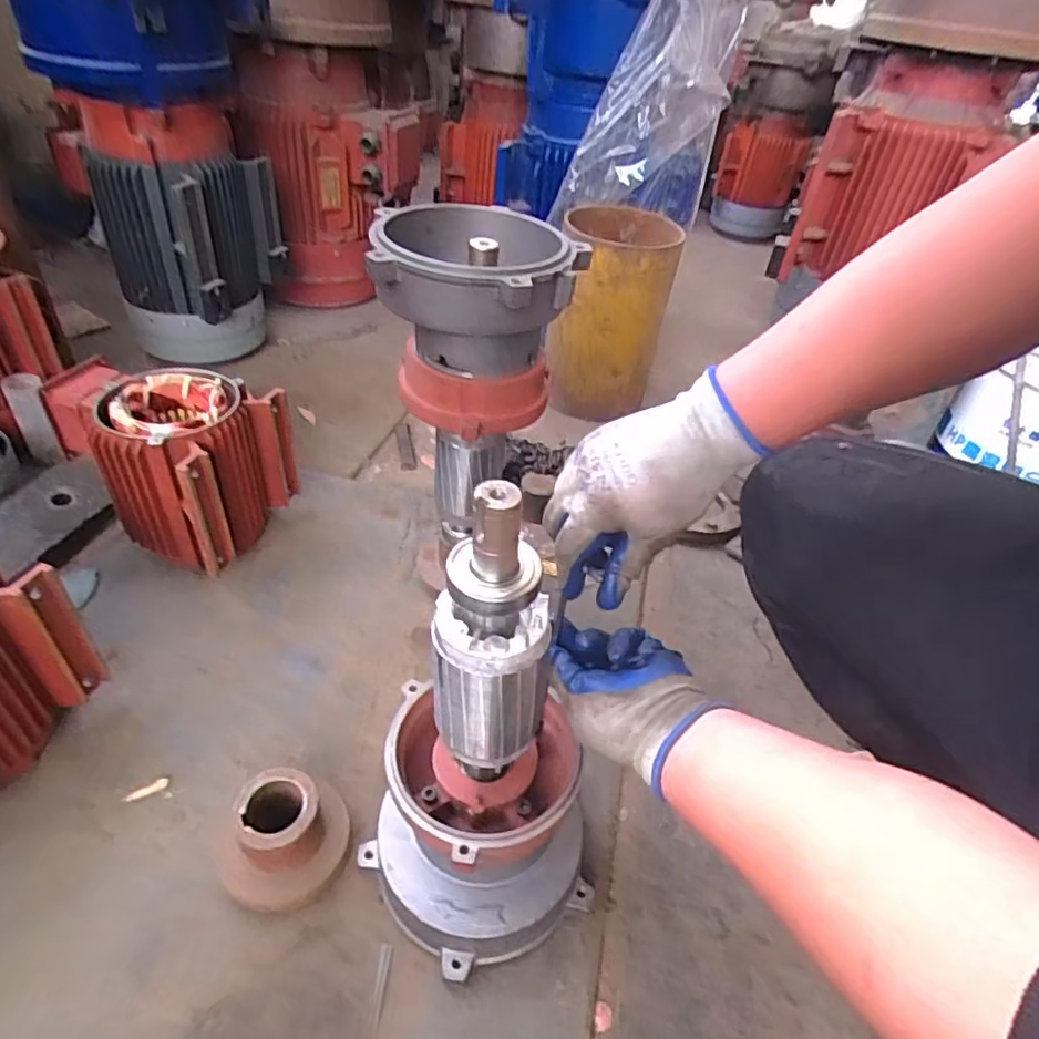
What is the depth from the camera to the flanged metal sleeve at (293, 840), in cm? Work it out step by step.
Edge pixels: (283, 767), (283, 911)
Physical size across the view ≈ 13.1 cm
Size in the image = 911 - 767 = 144 px
Focal length ≈ 650 px
Depth = focal length · physical size / size in the image = 650 · 13.1 / 144 = 59.1 cm
